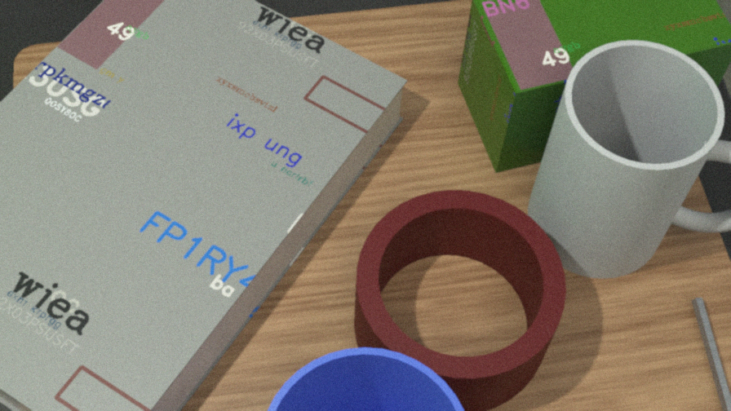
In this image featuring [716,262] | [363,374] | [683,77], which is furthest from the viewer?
[716,262]

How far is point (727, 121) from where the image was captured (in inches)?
23.76

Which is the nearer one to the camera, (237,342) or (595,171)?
(595,171)

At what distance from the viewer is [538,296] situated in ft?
1.67

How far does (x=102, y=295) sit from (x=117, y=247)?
0.084 feet

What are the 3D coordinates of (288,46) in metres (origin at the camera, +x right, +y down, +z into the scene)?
(-0.041, -0.085, 0.575)

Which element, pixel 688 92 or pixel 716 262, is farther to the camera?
pixel 716 262

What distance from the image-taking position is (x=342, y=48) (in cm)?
57.6

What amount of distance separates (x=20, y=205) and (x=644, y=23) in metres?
0.32

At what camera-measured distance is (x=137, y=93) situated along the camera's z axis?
0.56 meters

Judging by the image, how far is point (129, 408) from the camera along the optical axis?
1.545 ft

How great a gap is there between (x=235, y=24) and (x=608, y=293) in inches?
9.57

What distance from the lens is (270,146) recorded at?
54.3 cm

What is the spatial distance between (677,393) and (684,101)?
14.0 cm

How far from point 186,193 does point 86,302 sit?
72 mm

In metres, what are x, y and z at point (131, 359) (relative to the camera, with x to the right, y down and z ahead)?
(-0.105, 0.069, 0.483)

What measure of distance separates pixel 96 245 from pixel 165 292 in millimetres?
42

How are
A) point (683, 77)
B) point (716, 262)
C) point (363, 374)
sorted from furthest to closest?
point (716, 262) > point (683, 77) > point (363, 374)

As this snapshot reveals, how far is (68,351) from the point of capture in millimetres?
484

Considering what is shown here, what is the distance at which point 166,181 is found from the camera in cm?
53.0

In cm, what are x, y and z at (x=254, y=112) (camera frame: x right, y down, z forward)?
(-5.7, -4.8, 55.3)

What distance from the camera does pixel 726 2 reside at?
4.633ft
